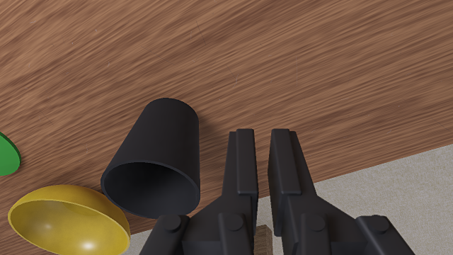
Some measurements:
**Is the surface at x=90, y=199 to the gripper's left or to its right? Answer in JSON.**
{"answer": "left"}

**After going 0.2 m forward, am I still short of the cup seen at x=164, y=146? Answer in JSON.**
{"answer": false}

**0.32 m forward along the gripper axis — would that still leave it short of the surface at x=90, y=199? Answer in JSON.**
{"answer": false}

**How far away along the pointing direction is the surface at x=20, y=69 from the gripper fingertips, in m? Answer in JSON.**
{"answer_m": 0.193}

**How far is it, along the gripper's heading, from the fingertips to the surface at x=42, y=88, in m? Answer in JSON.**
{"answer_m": 0.193}

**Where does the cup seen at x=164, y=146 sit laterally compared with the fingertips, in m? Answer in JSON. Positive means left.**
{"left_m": 0.065}

